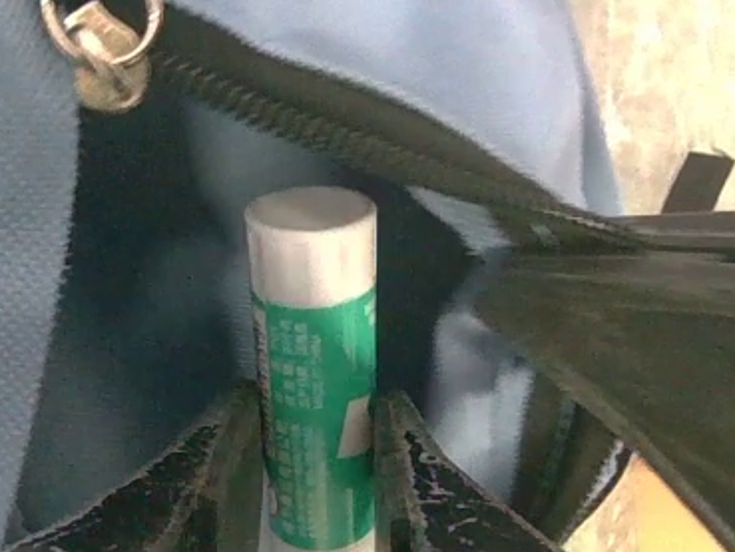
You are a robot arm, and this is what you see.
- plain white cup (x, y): Not visible.
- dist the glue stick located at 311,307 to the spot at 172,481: 0.03m.
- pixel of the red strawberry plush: Not in frame.
